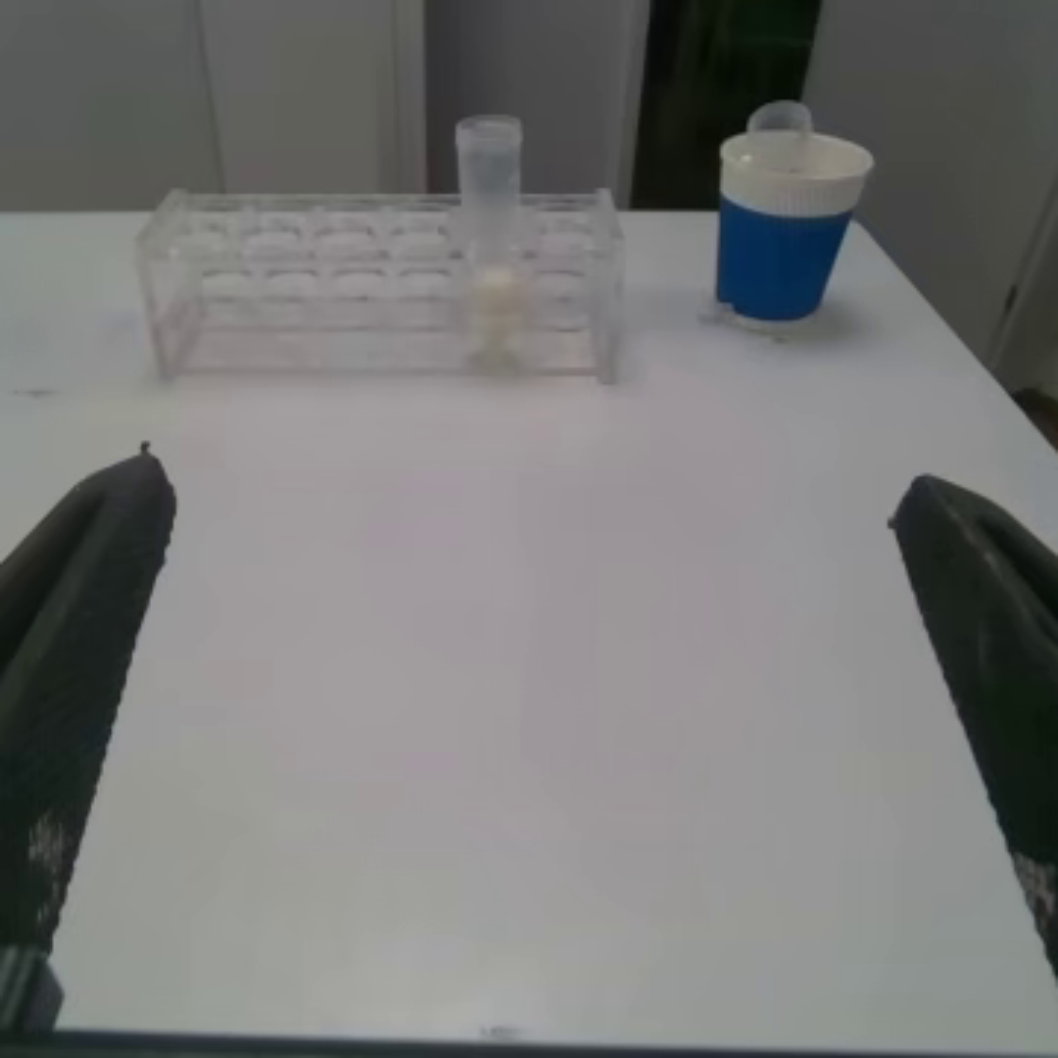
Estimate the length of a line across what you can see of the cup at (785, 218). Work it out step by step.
Physical span ≈ 6.8 cm
Opposite edges: (720, 194), (841, 239)
Span in the image = √((841 - 720)² + (239 - 194)²) = 129 px
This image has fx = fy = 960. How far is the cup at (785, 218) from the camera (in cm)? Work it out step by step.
Depth = focal length · physical span / span in the image = 960 · 6.8 / 129 = 50.6 cm
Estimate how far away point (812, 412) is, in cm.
46.8
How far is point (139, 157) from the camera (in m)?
1.37
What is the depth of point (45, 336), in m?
0.54
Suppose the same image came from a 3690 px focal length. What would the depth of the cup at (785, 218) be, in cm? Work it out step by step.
Depth = focal length · physical span / span in the image = 3690 · 6.8 / 129 = 194.5 cm
